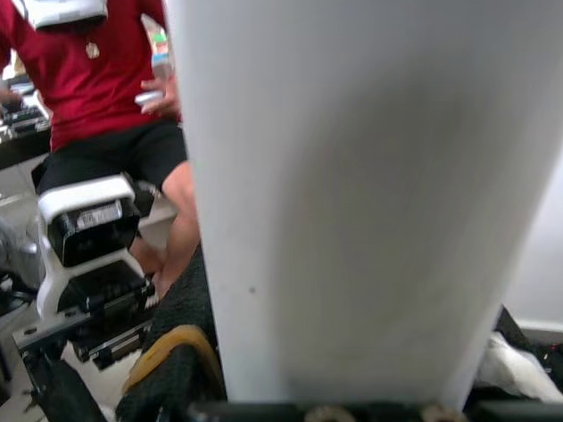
**The red shirt located at (96, 76) is it farther from camera than point (186, 75)? Return a boolean.**
true

**Camera-to-point (269, 352) range? Tell me briefly.**
The camera is 63 millimeters from point (269, 352).

**Distance of point (468, 70) from the lens? Tell me briefly.**
41 millimeters from the camera.

**distance camera point (35, 365)
Tell me briefly.**
I'd estimate 178 millimeters.

**How much more remote from the camera is point (82, 247) than point (172, 21)? Tell me briefly.**
By about 142 millimeters.

**what depth is point (543, 390) at
Tell me briefly.**
It's roughly 64 millimeters from the lens.

